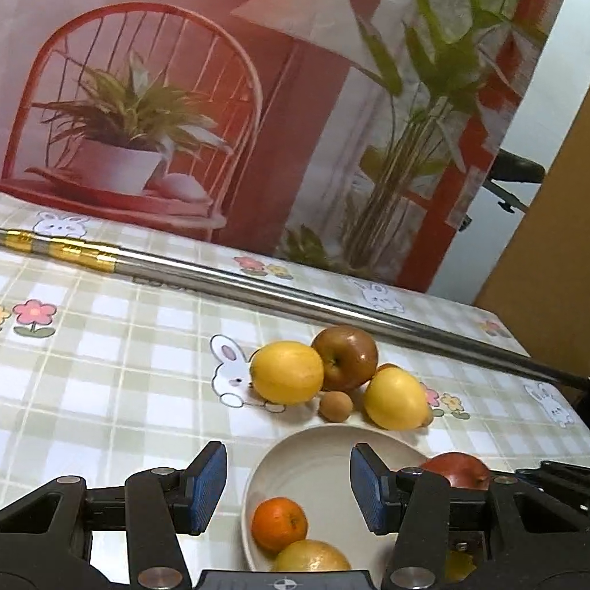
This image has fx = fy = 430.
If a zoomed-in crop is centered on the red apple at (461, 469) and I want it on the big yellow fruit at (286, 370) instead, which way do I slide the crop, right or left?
left
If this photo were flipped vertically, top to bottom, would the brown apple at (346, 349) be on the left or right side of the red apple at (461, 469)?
left
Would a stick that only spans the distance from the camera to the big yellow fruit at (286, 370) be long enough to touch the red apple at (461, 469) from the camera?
yes
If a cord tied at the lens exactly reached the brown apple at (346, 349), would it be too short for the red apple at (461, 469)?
no
